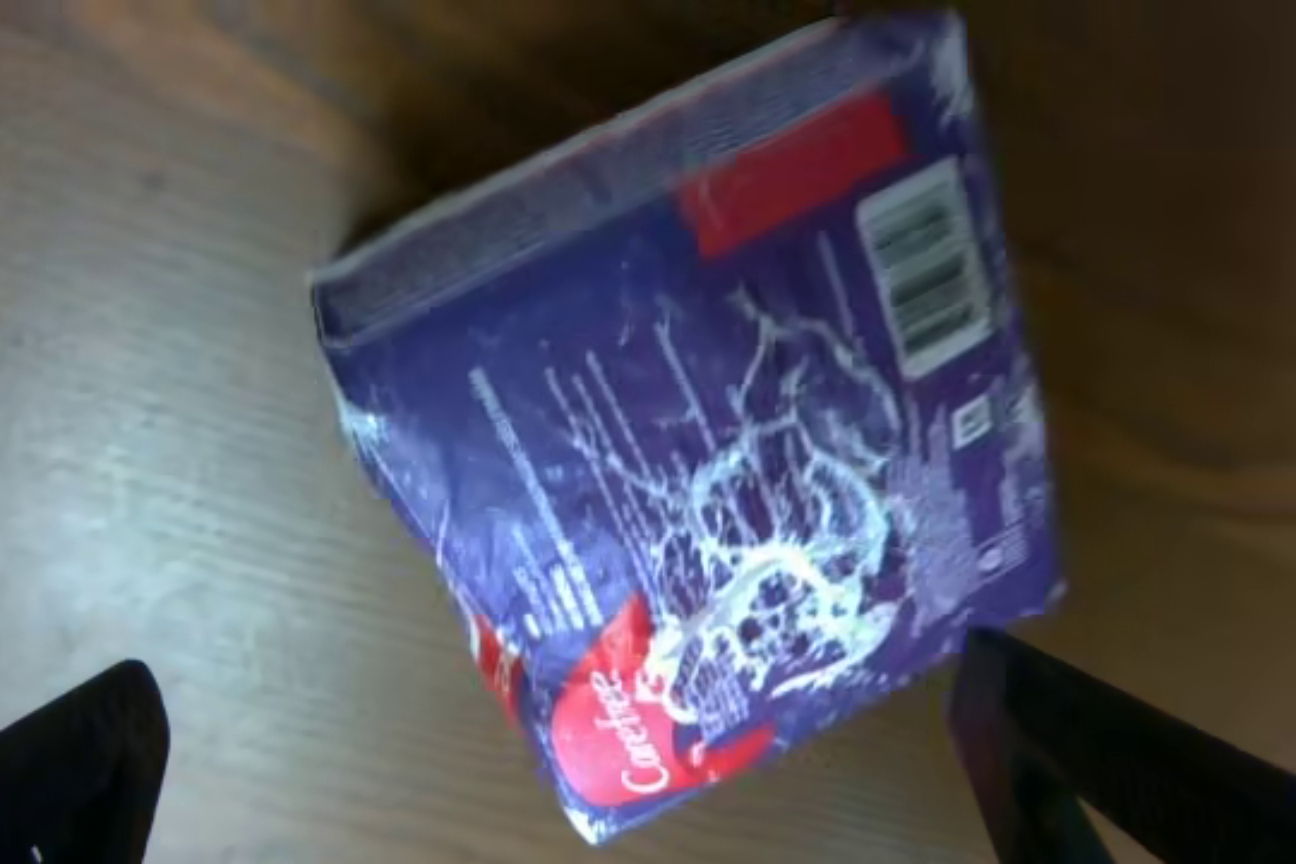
<question>If the purple packet at pixel (711, 457) and the white barcode at pixel (925, 272) traded places, would the white barcode at pixel (925, 272) end up to the left or right of the purple packet at pixel (711, 457)?</question>
<answer>Left.</answer>
<question>In a mirrored, selfie-style preview of this shot, which way from the white barcode at pixel (925, 272) is the purple packet at pixel (711, 457): right or left?</question>
<answer>Right.</answer>
